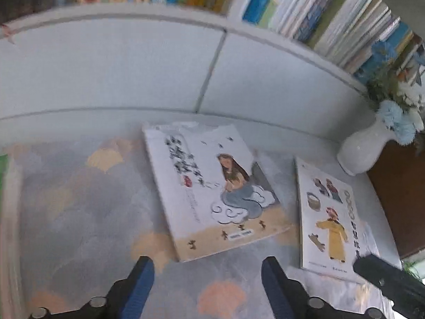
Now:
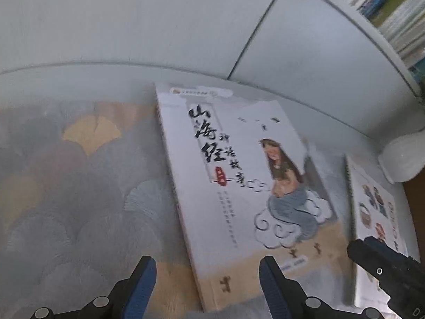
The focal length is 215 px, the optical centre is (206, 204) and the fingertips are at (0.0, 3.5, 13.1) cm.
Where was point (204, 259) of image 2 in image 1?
[178, 229]
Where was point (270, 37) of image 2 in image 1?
[222, 77]
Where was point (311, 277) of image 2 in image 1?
[257, 244]
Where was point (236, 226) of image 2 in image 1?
[199, 210]
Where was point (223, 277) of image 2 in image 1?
[190, 240]
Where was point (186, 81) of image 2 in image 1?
[165, 118]
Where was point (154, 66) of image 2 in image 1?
[140, 109]
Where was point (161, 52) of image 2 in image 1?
[145, 98]
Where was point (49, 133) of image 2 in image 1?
[73, 161]
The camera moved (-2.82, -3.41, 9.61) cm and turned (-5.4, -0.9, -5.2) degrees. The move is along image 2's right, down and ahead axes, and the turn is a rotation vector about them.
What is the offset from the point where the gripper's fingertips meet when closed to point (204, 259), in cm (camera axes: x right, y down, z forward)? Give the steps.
In image 1: (178, 229)
Lens distortion: small
Corrected for the turn = (178, 229) rotated by (5.4, 0.9, 5.2) degrees = (180, 206)
Disparity in y = 206 - 259 = -53 px
Pixels from centre = 206 - 204 = 2 px
Depth = (focal length * move down - pixels from centre * move ahead) / disparity = (215 * (-3.41) - 2 * 9.61) / (-53) = (-733.15 - 19.22) / (-53) = -752.37 / (-53) = 14.2 cm
Right of the camera = (x - centre x) * depth / focal length = (204 - 206) * 14.2 / 215 = -0.1 cm
Down from the camera = (y - centre y) * depth / focal length = (259 - 204) * 14.2 / 215 = 3.6 cm
Offset = (right, down, depth) - fingertips = (-0.1, 3.6, 14.2) - (0.0, 3.5, 13.1) = (-0.1, 0.1, 1.1) cm
Between the fingers? maybe
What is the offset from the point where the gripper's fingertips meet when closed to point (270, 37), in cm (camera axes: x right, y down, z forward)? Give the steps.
In image 1: (222, 77)
Lens distortion: too large to triangulate
Estimated depth ≈ 19.7 cm
Right of the camera ≈ 7.8 cm
Down from the camera ≈ -20.6 cm
Offset = (right, down, depth) - fingertips = (7.8, -20.6, 19.7) - (0.0, 3.5, 13.1) = (7.8, -24.1, 6.6) cm
Between the fingers? no
